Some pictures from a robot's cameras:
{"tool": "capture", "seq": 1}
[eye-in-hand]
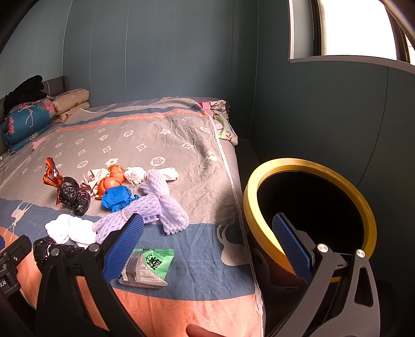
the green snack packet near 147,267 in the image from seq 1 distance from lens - 155 mm
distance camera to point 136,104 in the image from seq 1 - 1380 mm
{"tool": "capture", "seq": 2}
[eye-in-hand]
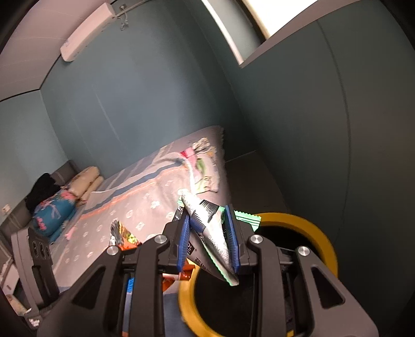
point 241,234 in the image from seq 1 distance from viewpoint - 247 mm
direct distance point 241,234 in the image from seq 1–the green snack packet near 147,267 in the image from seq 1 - 158 mm
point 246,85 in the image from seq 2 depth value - 733 mm
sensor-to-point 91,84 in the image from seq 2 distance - 1443 mm
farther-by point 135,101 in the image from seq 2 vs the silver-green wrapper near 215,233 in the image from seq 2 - 1476 mm
